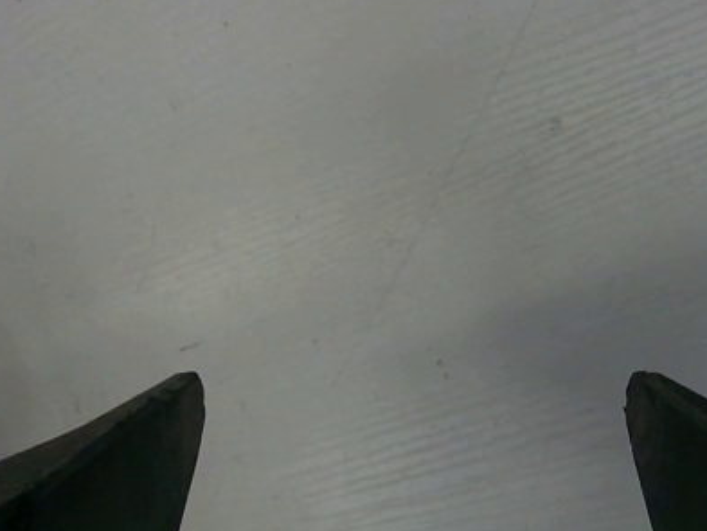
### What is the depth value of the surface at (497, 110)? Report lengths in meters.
0.204 m

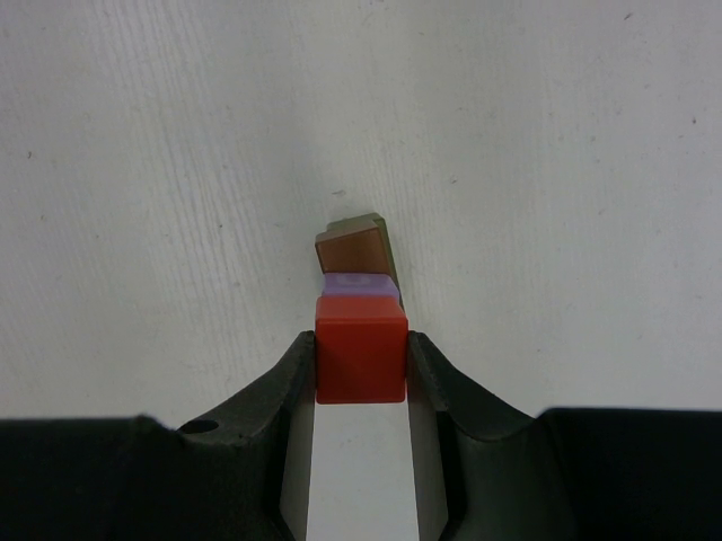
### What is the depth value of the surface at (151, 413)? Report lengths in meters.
0.265 m

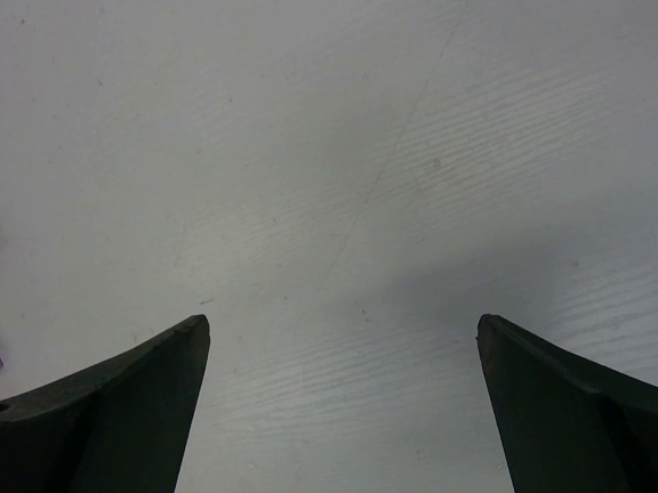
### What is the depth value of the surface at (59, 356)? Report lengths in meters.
0.310 m

